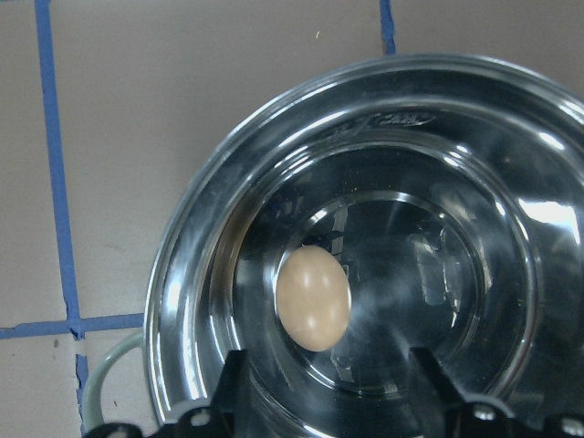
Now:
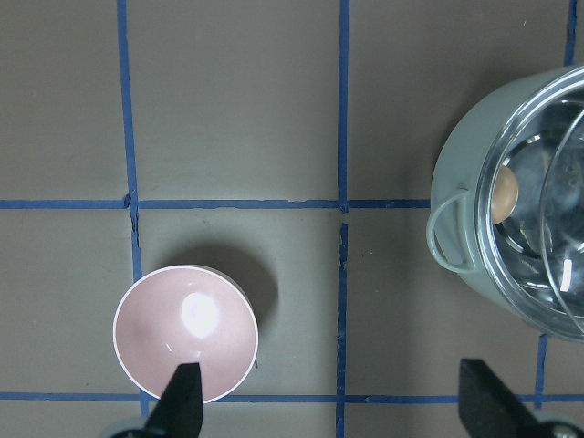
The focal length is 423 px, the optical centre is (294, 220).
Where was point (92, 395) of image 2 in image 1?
out of view
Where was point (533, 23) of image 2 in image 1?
[330, 33]
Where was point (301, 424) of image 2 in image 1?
out of view
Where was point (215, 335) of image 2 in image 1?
out of view
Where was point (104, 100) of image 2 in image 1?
out of view
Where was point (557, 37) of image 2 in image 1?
[368, 52]
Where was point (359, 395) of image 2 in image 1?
out of view
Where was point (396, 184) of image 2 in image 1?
hidden
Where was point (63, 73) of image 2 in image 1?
out of view
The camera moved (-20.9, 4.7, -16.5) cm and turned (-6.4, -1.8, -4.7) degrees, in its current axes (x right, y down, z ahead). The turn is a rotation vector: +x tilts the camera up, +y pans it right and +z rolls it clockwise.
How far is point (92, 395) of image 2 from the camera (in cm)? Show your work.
Match in image 1: out of view, so can't triangulate
Depth by eye ≈ 51.8 cm
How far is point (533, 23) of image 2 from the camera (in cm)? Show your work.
Match in image 1: (330, 33)
Lens distortion: small
Without the rotation = (330, 33) rotated by (6.4, 1.8, 4.7) degrees = (364, -23)
Parallax in x = 364 - 533 = -169 px
Pixels from centre = 364 - 294 = 70 px
Depth = (focal length × move right - pixels from centre × move ahead) / parallax = (423 × (-20.9) - 70 × (-16.5)) / (-169) = (-8840.7 - (-1155)) / (-169) = -7685.7 / (-169) = 45.5 cm
